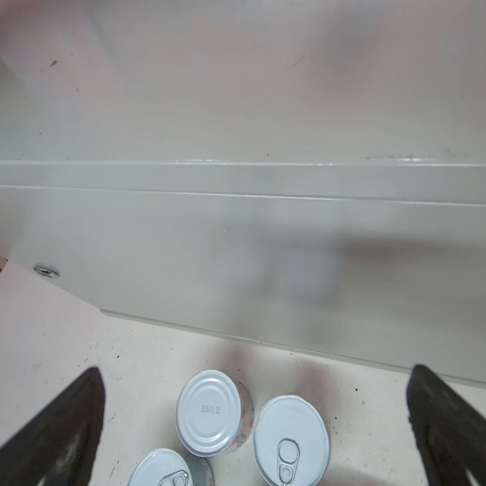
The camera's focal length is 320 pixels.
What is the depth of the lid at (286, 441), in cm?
31.2
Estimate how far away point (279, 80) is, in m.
0.147
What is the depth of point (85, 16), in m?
0.247
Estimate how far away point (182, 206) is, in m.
0.164
